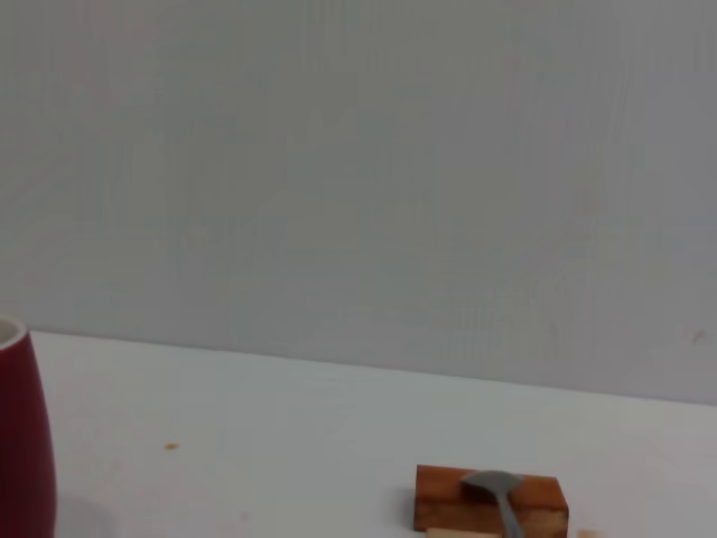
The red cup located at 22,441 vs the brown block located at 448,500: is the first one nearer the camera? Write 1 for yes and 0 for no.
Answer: 1
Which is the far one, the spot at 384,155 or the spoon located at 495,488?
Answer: It would be the spot at 384,155.
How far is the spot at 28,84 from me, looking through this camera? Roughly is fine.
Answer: 48 centimeters from the camera.
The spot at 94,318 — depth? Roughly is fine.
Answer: About 52 centimeters.
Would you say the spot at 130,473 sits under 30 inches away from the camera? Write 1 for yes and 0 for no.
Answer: 1
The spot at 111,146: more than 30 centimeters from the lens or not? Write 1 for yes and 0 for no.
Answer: 1
